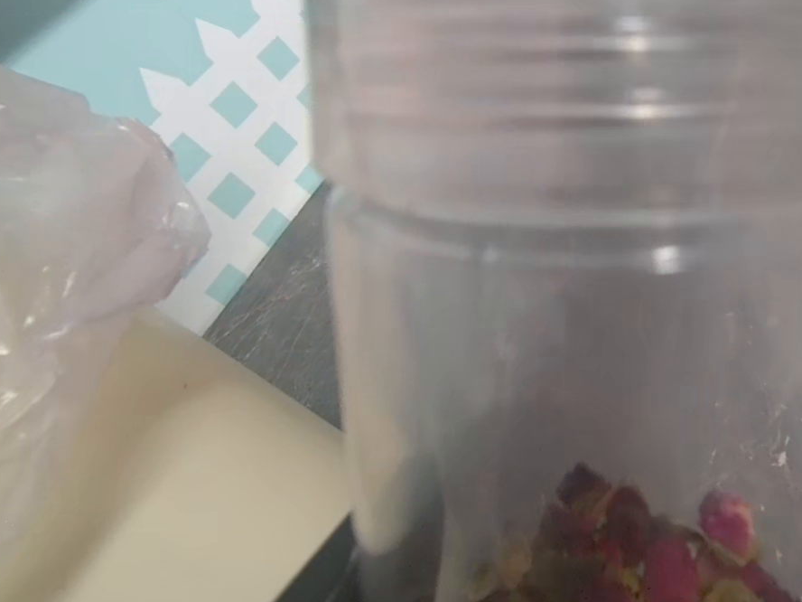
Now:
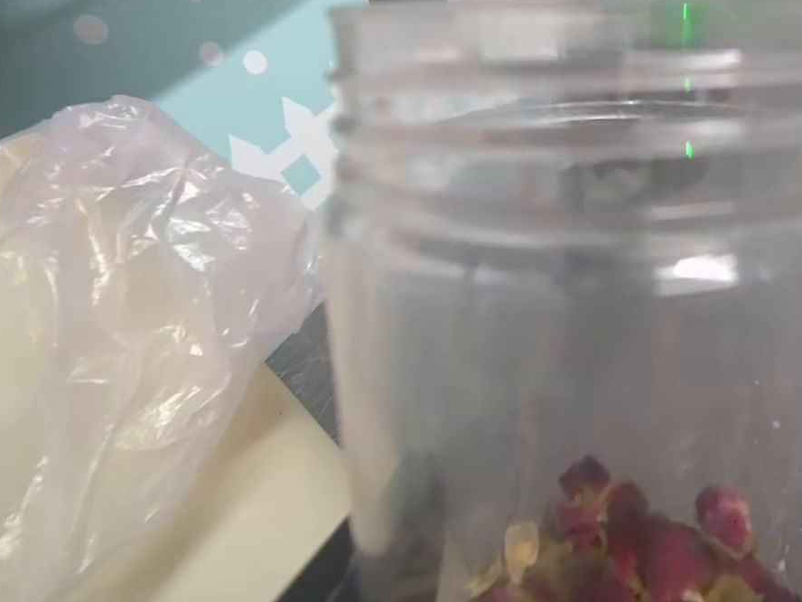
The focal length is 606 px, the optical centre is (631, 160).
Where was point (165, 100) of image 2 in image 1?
[50, 37]
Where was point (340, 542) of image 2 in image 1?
on the gripper
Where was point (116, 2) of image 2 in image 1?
out of view
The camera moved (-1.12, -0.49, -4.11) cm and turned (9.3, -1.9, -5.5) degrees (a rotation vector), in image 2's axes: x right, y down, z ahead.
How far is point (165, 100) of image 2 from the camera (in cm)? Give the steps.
In image 1: (50, 37)
Lens distortion: small, but non-square pixels can throw off triangulation
Estimated depth ~ 52.3 cm
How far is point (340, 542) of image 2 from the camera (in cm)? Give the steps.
In image 1: it moves with the camera, so can't triangulate
Estimated depth ~ 7.5 cm
